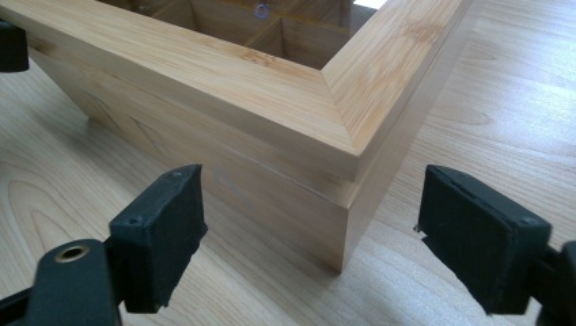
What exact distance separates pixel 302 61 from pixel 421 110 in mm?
67

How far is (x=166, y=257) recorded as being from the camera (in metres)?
0.067

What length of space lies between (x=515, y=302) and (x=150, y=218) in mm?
85

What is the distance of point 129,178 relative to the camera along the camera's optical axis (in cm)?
19.9

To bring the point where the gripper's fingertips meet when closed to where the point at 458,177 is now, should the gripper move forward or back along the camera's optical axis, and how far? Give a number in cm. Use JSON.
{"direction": "back", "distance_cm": 2.9}

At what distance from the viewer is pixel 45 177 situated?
0.209 metres

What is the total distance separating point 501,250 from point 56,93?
0.334 m

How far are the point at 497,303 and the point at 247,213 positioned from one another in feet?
0.392

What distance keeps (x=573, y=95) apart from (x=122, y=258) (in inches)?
10.42

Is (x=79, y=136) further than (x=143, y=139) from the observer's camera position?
Yes

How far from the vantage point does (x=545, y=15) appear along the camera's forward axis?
0.240 metres

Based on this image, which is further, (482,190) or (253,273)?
(253,273)

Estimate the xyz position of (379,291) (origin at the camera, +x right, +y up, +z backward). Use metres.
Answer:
(0.044, -0.062, -0.141)

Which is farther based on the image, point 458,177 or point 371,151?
point 458,177

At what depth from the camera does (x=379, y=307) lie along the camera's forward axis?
0.136m

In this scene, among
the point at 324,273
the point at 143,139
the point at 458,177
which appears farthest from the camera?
the point at 143,139

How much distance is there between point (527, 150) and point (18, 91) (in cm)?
40.9

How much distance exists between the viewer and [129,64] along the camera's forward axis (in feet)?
0.286

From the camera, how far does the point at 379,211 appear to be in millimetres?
163

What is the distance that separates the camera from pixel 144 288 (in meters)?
0.063

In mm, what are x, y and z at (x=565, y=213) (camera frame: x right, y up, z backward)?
(143, -26, -150)

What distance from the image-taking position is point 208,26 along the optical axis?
18.4 centimetres

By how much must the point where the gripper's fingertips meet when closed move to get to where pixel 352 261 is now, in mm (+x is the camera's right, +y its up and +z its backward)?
(24, -44, -38)

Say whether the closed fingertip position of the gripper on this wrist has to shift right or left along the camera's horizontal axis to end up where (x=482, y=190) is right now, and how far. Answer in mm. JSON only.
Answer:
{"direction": "right", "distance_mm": 42}

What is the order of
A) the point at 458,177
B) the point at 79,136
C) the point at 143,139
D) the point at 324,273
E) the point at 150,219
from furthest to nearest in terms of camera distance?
the point at 79,136
the point at 143,139
the point at 324,273
the point at 458,177
the point at 150,219

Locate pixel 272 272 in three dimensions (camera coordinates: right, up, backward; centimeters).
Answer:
(-0.8, -5.6, -15.2)

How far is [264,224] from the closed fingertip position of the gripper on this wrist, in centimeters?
6.1
